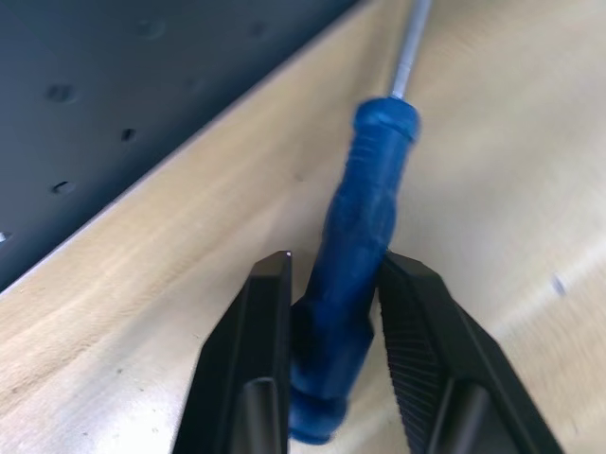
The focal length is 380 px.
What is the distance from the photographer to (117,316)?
0.363ft

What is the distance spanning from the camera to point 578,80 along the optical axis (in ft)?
0.336

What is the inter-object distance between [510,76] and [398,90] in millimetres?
32

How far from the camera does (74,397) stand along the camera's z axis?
0.110 m

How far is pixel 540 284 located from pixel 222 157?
9.6cm

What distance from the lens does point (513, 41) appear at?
10.5cm

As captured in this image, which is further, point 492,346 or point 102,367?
point 102,367

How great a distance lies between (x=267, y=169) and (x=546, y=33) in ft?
0.290

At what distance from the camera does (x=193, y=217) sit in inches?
4.33

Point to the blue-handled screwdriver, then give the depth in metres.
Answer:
(356, 237), 0.087 metres

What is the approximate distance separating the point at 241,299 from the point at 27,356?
0.280ft

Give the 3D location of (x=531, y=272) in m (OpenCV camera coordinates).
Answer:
(0.063, 0.012, 0.101)

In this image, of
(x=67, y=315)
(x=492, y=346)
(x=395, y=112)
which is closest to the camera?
(x=492, y=346)

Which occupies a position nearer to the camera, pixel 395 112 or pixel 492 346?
pixel 492 346

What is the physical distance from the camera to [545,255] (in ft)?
0.331

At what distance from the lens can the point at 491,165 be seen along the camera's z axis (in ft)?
0.338

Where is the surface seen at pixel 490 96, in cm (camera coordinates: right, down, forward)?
(5.3, -3.7, 10.4)

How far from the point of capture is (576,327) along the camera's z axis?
99 millimetres
